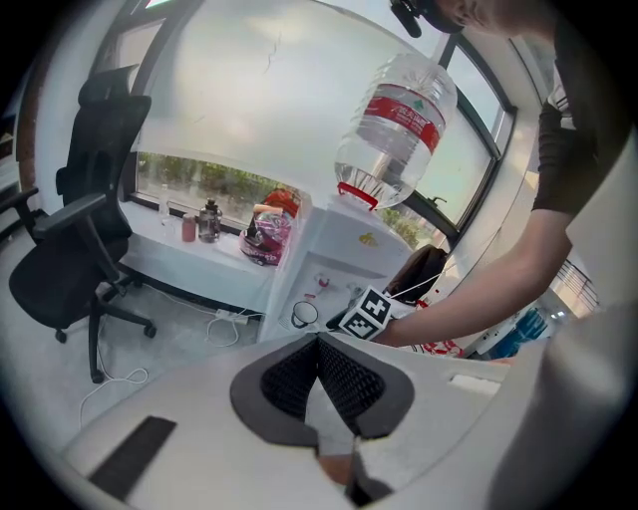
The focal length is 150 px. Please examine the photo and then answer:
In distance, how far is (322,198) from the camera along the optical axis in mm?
355

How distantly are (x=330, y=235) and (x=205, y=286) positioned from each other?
30.88 inches

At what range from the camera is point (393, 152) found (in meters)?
0.28

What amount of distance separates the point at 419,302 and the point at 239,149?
1.55 meters

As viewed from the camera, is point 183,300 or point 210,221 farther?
point 183,300

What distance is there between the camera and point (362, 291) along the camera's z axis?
0.41 m

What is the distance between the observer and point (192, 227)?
2.108 feet

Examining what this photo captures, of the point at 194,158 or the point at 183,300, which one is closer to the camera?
the point at 194,158

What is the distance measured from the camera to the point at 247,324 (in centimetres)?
83.8

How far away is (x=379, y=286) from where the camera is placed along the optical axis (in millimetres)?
439

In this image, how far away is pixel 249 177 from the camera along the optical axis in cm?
80.3

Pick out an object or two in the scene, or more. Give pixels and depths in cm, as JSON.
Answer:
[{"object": "bottle", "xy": [396, 124], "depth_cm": 24.2}]

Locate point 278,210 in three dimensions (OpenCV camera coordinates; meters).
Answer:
(-0.196, -0.228, 0.715)

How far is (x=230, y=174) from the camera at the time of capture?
0.78 meters

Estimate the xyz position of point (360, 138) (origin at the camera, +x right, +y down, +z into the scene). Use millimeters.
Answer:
(98, -276, 293)

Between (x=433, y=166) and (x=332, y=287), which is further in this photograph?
(x=433, y=166)

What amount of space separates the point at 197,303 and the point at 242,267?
1.487ft

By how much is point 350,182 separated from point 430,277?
98.4 cm
